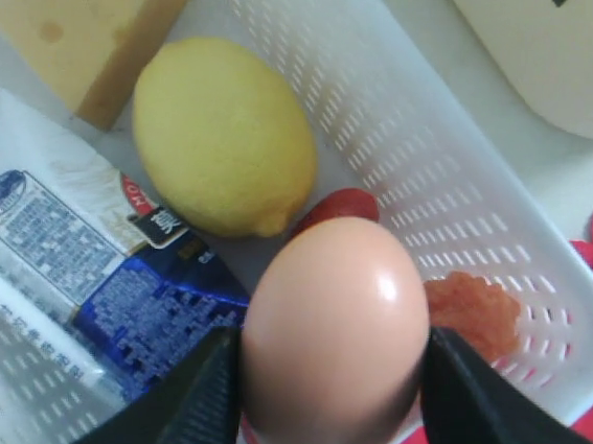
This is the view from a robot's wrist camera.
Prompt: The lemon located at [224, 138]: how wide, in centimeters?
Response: I'd estimate 6.5 centimetres.

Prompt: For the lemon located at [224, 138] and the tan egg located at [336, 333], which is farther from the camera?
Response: That would be the lemon.

